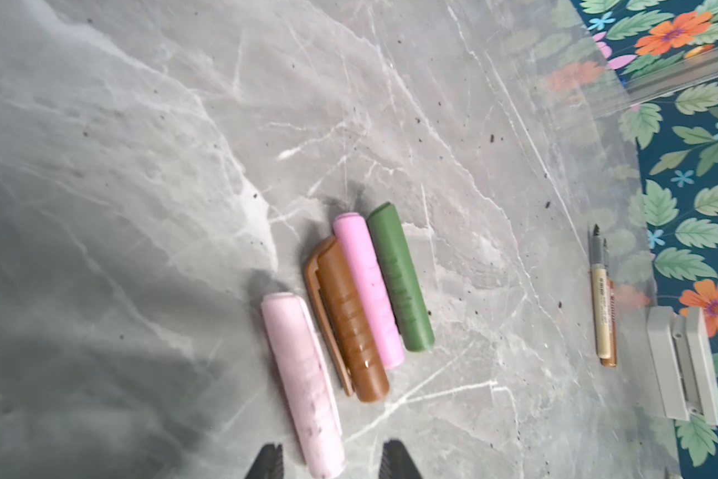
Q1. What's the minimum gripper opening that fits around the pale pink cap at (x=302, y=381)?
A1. Probably around 0.016 meters.

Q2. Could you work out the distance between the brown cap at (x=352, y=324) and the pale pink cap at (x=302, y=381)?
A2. Approximately 0.027 meters.

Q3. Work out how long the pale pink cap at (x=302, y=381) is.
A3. close to 0.059 meters

